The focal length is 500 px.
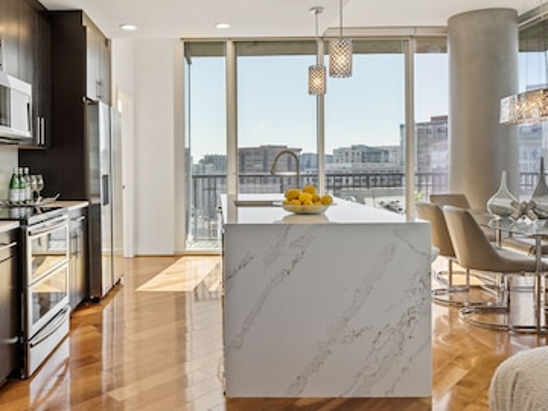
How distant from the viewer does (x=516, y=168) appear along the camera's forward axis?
234 inches

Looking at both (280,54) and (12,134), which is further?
(280,54)

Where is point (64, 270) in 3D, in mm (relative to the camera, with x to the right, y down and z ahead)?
(-1383, 427, 3203)

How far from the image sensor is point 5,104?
2.86 m

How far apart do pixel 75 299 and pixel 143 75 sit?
128 inches

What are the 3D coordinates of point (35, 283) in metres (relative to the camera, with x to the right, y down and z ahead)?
(-1.32, 0.43, 2.67)

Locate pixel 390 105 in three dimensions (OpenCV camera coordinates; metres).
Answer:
(1.41, -1.24, 6.36)

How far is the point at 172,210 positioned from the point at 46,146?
237 cm

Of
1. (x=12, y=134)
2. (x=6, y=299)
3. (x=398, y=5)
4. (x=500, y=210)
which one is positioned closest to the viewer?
(x=6, y=299)

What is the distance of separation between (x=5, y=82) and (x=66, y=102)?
1059 mm

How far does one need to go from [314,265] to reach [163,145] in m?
3.99

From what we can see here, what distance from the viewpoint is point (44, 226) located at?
281cm

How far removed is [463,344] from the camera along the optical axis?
3.35 m

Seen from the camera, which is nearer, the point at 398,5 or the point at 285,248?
the point at 285,248

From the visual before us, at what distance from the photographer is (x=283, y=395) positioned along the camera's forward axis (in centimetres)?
251

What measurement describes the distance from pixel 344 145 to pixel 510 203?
99.5 inches

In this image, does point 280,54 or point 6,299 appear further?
point 280,54

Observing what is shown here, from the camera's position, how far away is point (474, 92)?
587cm

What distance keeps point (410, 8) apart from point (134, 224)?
157 inches

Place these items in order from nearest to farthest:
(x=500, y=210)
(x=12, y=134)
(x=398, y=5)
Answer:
(x=12, y=134)
(x=500, y=210)
(x=398, y=5)

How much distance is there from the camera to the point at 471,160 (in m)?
5.94

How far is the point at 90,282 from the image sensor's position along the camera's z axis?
4.03 meters

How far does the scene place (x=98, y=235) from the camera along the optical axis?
13.4 ft
